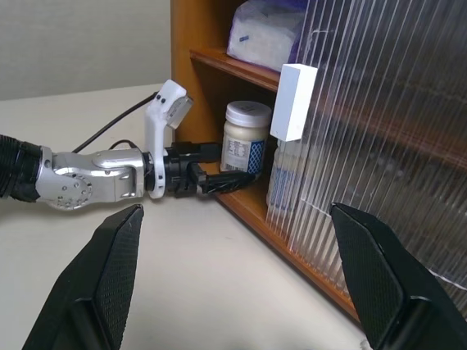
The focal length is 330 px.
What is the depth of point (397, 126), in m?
0.199
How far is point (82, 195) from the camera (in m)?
0.330
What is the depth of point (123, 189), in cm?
35.5
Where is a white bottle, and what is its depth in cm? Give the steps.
Location: (249, 118)
Opposite edges: (242, 170), (250, 101)
Size in the image = sqrt((250 - 242)^2 + (170 - 101)^2) = 69 px
Real size ≈ 7.9 cm
Distance = focal length * real size / size in the image = 330 * 7.9 / 69 = 37.8 cm
